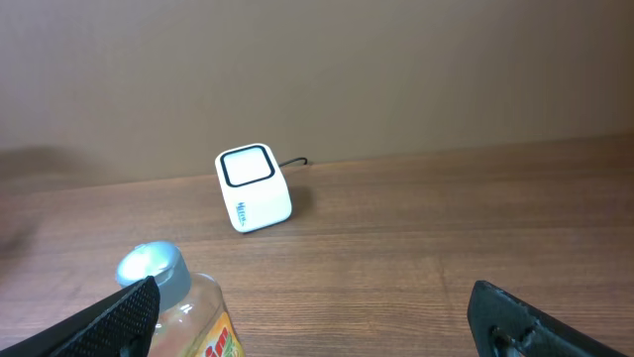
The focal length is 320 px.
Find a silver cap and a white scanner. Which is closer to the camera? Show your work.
Silver cap: at (155, 259), depth ~ 16.0 cm
White scanner: at (254, 187), depth ~ 45.1 cm
Depths: 16.0 < 45.1
Answer: silver cap
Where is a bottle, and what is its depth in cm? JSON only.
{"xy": [194, 332], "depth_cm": 16.9}
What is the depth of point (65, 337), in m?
0.061
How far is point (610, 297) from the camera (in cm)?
28.1
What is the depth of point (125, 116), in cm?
63.4
